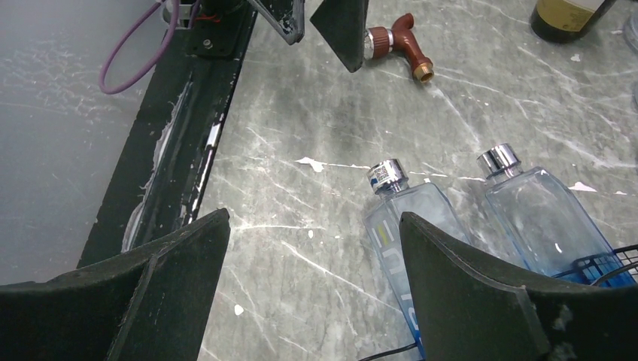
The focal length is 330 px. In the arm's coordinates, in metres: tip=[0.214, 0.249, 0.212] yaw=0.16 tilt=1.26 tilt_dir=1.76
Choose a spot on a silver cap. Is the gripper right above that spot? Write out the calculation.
Silver cap: at (499, 158)
Going straight down, the gripper lands at: (335, 272)
Gap right in the picture ≈ 0.156 m
Gap up in the picture ≈ 0.093 m
Picture right, in the arm's axes = (cos(yaw), sin(yaw)) = (cos(0.16), sin(0.16)) = (0.987, 0.159)
Picture up, in the arm's axes = (-sin(yaw), cos(yaw)) = (-0.159, 0.987)
Move = gap right × picture right + gap up × picture up = 0.156 × (0.987, 0.159) + 0.093 × (-0.159, 0.987) = (0.139, 0.117) m
Target = tip + move = (0.214, 0.249) + (0.139, 0.117) = (0.353, 0.366) m
Distance to move = √(0.139² + 0.117²) = 0.182 m
Lined up (within 0.02 m)? 0.182 ≥ 0.02, so no
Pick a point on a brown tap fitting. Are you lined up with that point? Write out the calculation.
Brown tap fitting: at (384, 39)
Going straight down, the gripper lands at: (335, 272)
Gap right in the picture ≈ 0.065 m
Gap up in the picture ≈ 0.277 m
Picture right, in the arm's axes = (cos(yaw), sin(yaw)) = (cos(0.16), sin(0.16)) = (0.987, 0.159)
Picture up, in the arm's axes = (-sin(yaw), cos(yaw)) = (-0.159, 0.987)
Move = gap right × picture right + gap up × picture up = 0.065 × (0.987, 0.159) + 0.277 × (-0.159, 0.987) = (0.020, 0.284) m
Target = tip + move = (0.214, 0.249) + (0.020, 0.284) = (0.234, 0.533) m
Distance to move = √(0.020² + 0.284²) = 0.285 m
Lined up (within 0.02 m)? 0.285 ≥ 0.02, so no
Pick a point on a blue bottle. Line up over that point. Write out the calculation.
Blue bottle: at (552, 232)
Going straight down, the gripper lands at: (335, 272)
Gap right in the picture ≈ 0.182 m
Gap up in the picture ≈ 0.021 m
Picture right, in the arm's axes = (cos(yaw), sin(yaw)) = (cos(0.16), sin(0.16)) = (0.987, 0.159)
Picture up, in the arm's axes = (-sin(yaw), cos(yaw)) = (-0.159, 0.987)
Move = gap right × picture right + gap up × picture up = 0.182 × (0.987, 0.159) + 0.021 × (-0.159, 0.987) = (0.176, 0.050) m
Target = tip + move = (0.214, 0.249) + (0.176, 0.050) = (0.390, 0.299) m
Distance to move = √(0.176² + 0.050²) = 0.183 m
Lined up already (within 0.02 m)? 0.183 ≥ 0.02, so no
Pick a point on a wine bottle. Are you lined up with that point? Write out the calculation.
Wine bottle: at (563, 19)
Going straight down, the gripper lands at: (335, 272)
Gap right in the picture ≈ 0.279 m
Gap up in the picture ≈ 0.287 m
Picture right, in the arm's axes = (cos(yaw), sin(yaw)) = (cos(0.16), sin(0.16)) = (0.987, 0.159)
Picture up, in the arm's axes = (-sin(yaw), cos(yaw)) = (-0.159, 0.987)
Move = gap right × picture right + gap up × picture up = 0.279 × (0.987, 0.159) + 0.287 × (-0.159, 0.987) = (0.230, 0.328) m
Target = tip + move = (0.214, 0.249) + (0.230, 0.328) = (0.444, 0.577) m
Distance to move = √(0.230² + 0.328²) = 0.401 m
Lined up (within 0.02 m)? 0.401 ≥ 0.02, so no
